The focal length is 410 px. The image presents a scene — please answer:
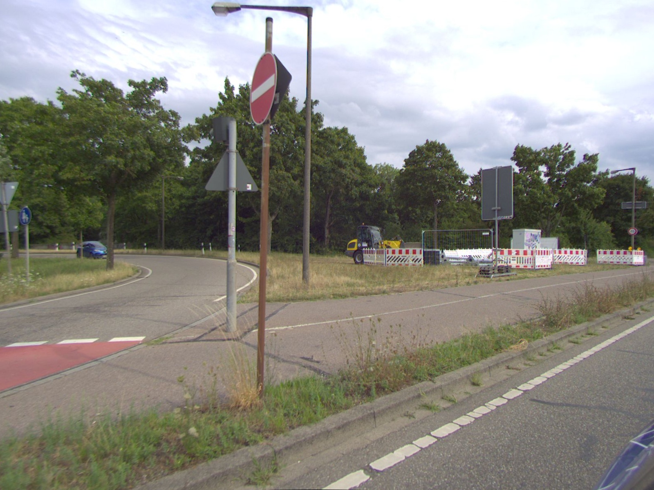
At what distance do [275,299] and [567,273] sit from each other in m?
14.5

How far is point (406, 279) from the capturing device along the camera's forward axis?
43.1ft

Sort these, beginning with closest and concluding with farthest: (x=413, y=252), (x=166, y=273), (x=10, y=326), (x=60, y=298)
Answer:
(x=10, y=326), (x=60, y=298), (x=166, y=273), (x=413, y=252)

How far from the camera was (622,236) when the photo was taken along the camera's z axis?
6088 centimetres

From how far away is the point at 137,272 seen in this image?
2042 cm

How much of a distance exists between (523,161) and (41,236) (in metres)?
75.1

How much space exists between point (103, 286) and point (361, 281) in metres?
9.65

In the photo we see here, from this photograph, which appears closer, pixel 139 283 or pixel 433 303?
pixel 433 303

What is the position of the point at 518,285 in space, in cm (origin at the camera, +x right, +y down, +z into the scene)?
(592, 120, 1273)

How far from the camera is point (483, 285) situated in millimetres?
12300

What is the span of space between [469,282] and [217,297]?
7.72m

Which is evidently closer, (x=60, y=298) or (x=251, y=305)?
(x=251, y=305)

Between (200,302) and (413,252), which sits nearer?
(200,302)

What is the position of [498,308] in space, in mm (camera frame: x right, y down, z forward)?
(3558, 1279, 8534)

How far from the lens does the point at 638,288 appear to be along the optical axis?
1143 cm

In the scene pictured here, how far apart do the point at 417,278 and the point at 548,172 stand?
36965 millimetres

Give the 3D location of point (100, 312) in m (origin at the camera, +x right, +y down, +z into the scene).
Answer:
(-4.72, 1.36, 8.37)

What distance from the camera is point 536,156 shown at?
134 ft

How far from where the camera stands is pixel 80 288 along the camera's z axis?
13.6 metres

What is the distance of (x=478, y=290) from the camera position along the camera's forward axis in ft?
36.7

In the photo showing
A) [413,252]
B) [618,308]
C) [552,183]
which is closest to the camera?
[618,308]

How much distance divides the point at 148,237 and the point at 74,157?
38.3 meters

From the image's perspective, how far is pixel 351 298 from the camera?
32.2 feet
